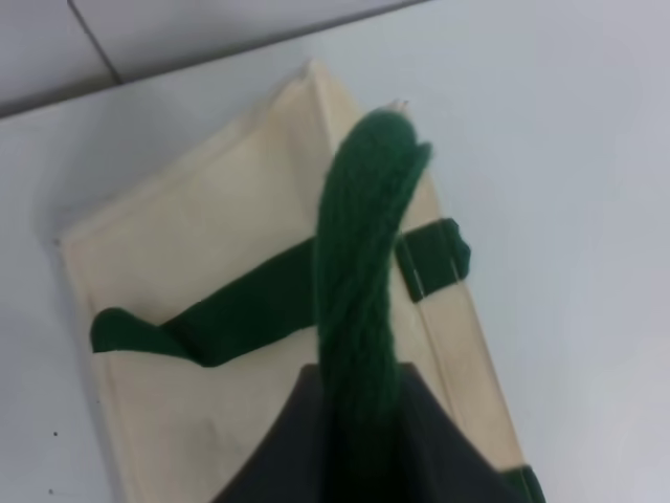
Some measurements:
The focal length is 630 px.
**Question:** What's the 3D distance the surface at column 617, row 218 to the surface at column 215, row 72 (millimetres)?
**Answer:** 300

**Question:** Which is nearer to the camera, would you say: the surface at column 584, row 357 or the surface at column 191, row 36?
**Answer:** surface at column 584, row 357

**Question:** Check: the surface at column 66, row 78 nearer than 210 millimetres to camera?
**Answer:** nope

**Question:** What distance separates the surface at column 450, row 195 from the camera (millimetres)?
**Answer:** 429

**Question:** how about the surface at column 85, row 449, is it farther than 980 millimetres from the camera
**Answer:** nope

**Question:** So how far is the surface at column 85, row 449 from the surface at column 584, row 357 (millimetres)?
**Answer:** 327

